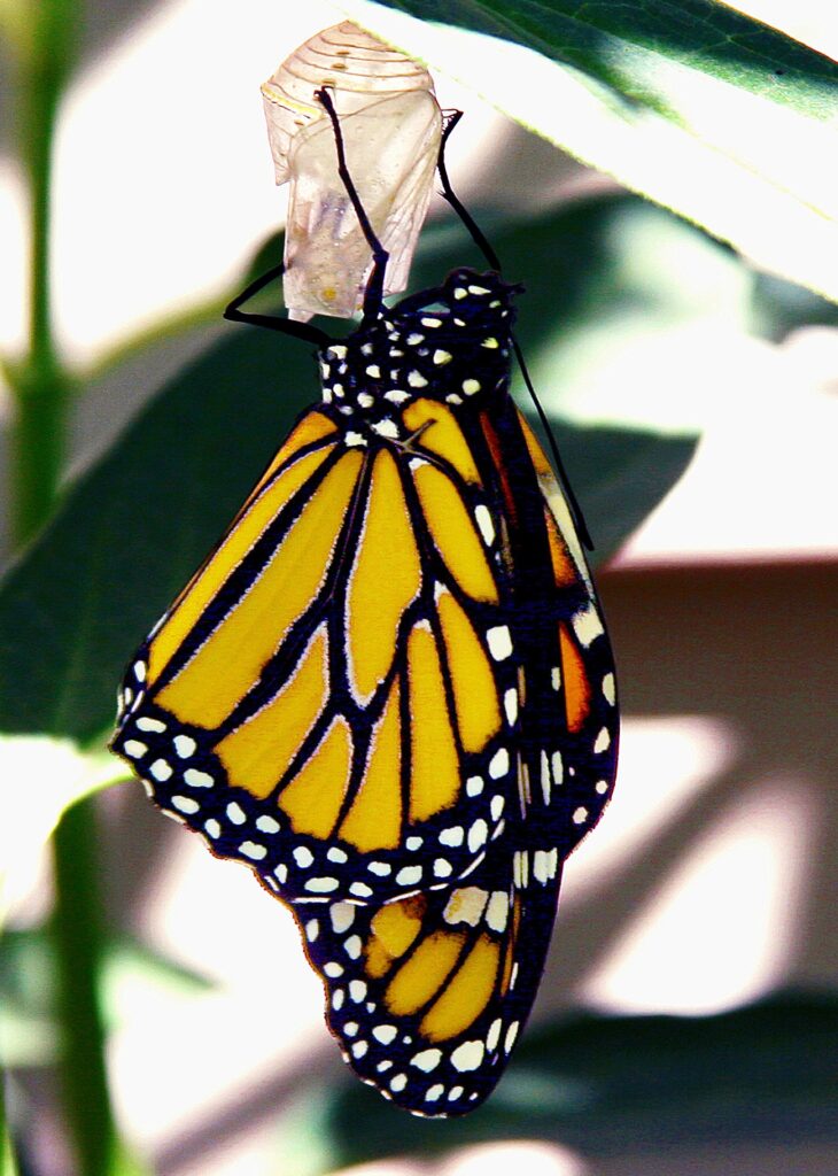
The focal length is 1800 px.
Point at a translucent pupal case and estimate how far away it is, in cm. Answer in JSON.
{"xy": [373, 163], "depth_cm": 10.7}
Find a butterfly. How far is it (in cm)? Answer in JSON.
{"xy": [394, 693], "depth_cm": 13.1}
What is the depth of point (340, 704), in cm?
12.9
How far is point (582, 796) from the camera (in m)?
0.14
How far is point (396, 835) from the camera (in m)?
0.13
